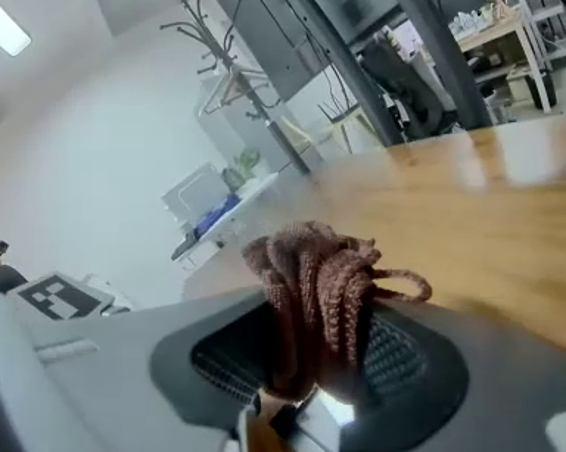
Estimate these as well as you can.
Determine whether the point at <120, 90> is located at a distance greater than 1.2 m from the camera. Yes
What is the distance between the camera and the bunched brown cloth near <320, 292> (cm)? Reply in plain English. The bunched brown cloth near <320, 292> sits 9.2 cm from the camera.
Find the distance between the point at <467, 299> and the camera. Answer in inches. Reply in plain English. The distance from the camera to the point at <467, 299> is 5.3 in.
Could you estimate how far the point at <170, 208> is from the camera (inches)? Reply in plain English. In this image, the depth of the point at <170, 208> is roughly 44.4 in.
